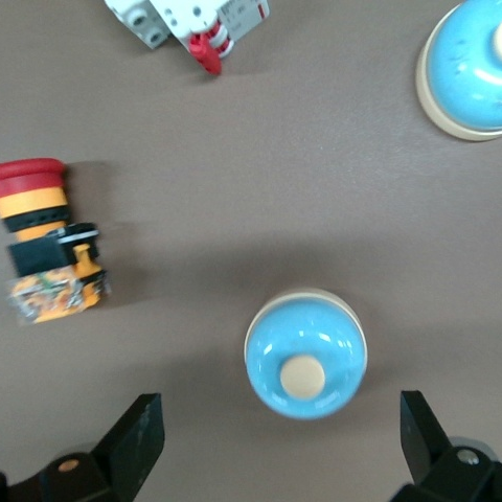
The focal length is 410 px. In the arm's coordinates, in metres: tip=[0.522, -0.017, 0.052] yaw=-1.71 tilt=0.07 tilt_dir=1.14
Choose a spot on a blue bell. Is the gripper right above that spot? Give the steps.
Blue bell: pixel (305, 356)
Where the gripper would land: (285, 381)
Gap right in the image ≈ 0.010 m
Gap up in the image ≈ 0.011 m
Image right, in the arm's axes = (cos(yaw), sin(yaw)) = (cos(-1.71), sin(-1.71)) = (-0.139, -0.990)
Image up, in the arm's axes = (-sin(yaw), cos(yaw)) = (0.990, -0.139)
Move = gap right × image right + gap up × image up = 0.010 × (-0.139, -0.990) + 0.011 × (0.990, -0.139) = (0.009, -0.011) m
Goal = tip + move = (0.522, -0.017) + (0.009, -0.011) = (0.531, -0.028) m
Distance to move = √(0.009² + (-0.011)²) = 0.014 m
Lined up (within 0.02 m)? 0.014 < 0.02, so yes
